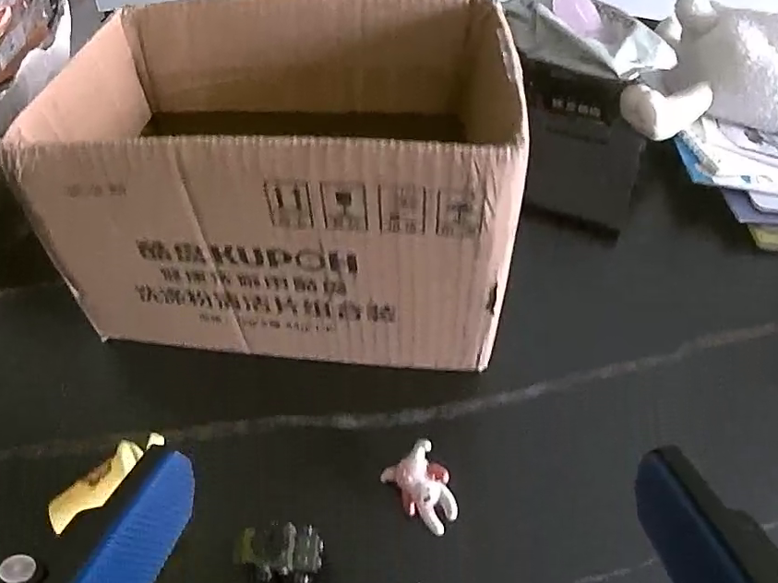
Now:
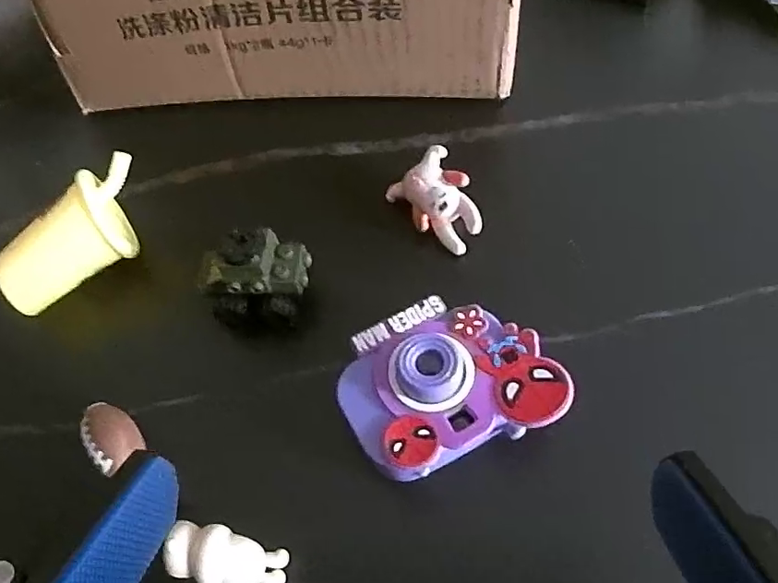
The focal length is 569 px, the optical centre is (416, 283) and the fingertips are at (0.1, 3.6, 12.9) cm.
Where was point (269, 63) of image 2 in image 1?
[275, 335]
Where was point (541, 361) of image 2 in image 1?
out of view
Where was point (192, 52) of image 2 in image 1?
[205, 319]
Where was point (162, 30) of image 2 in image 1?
[178, 301]
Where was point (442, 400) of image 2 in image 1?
out of view
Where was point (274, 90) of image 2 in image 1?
[278, 352]
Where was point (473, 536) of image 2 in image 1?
out of view
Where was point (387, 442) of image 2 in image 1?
out of view
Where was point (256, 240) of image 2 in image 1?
[282, 538]
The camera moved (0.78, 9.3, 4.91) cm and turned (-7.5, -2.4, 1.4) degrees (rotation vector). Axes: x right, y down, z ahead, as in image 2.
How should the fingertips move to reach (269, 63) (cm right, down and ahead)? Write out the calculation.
In image 1: (275, 335)
Lens distortion: too large to triangulate
Estimated depth ~ 24.4 cm
Right of the camera ~ -6.8 cm
Down from the camera ~ -10.3 cm
From the fingertips = (right, down, depth) - fingertips = (-6.8, -10.3, 24.4) - (0.1, 3.6, 12.9) = (-6.9, -13.9, 11.5) cm
Between the fingers? no
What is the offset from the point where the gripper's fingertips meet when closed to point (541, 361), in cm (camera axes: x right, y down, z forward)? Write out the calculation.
In image 1: out of view, so can't triangulate
Estimated depth ~ 16.4 cm
Right of the camera = (x - centre x) * depth / focal length = (541 - 416) * 16.4 / 569 = 3.6 cm
Down from the camera = (y - centre y) * depth / focal length = (361 - 283) * 16.4 / 569 = 2.2 cm
From the fingertips = (right, down, depth) - fingertips = (3.6, 2.2, 16.4) - (0.1, 3.6, 12.9) = (3.5, -1.4, 3.5) cm
Between the fingers? no
